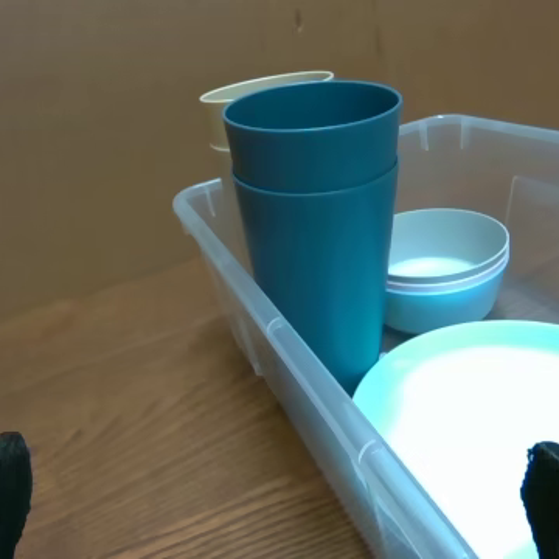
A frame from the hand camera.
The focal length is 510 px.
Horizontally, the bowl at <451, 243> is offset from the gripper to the right.
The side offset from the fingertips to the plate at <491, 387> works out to 130 millimeters to the right.
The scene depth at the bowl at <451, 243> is 438 millimeters.
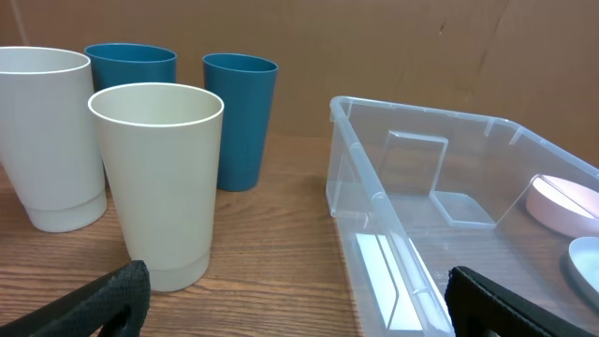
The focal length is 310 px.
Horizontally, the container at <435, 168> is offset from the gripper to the right.
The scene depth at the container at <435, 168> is 457 millimeters.
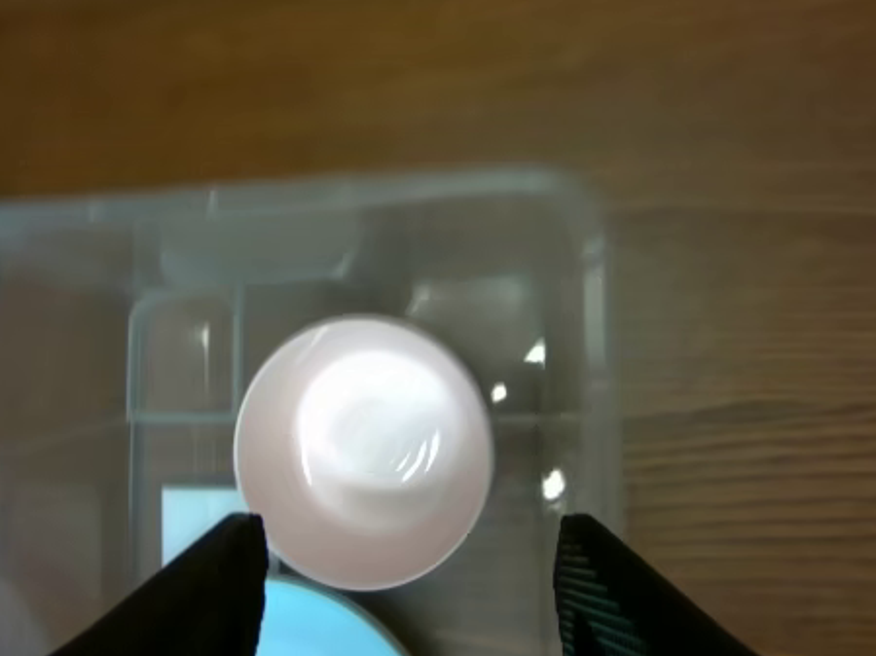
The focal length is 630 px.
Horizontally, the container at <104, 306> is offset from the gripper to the left.
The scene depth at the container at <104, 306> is 357 millimeters.
